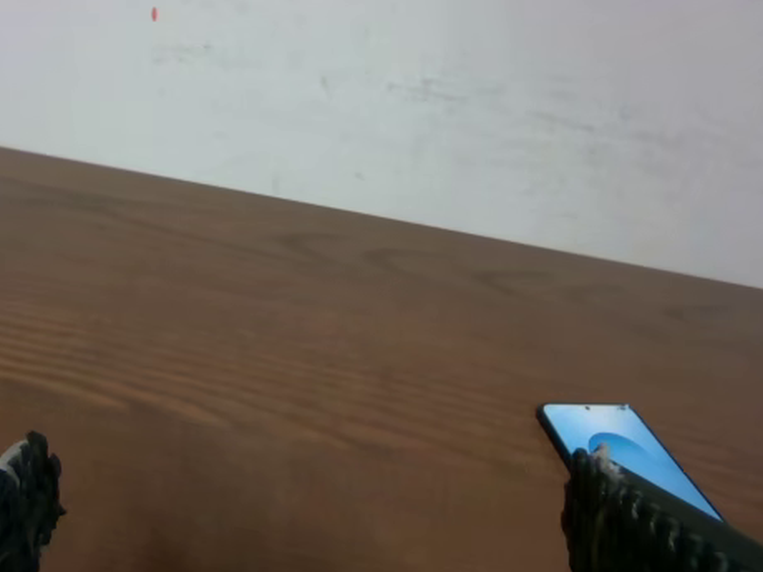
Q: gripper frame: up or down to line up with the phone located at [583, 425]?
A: down
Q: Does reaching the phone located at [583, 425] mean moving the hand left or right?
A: right
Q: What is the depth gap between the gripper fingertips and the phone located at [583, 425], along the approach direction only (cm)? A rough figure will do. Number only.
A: 21
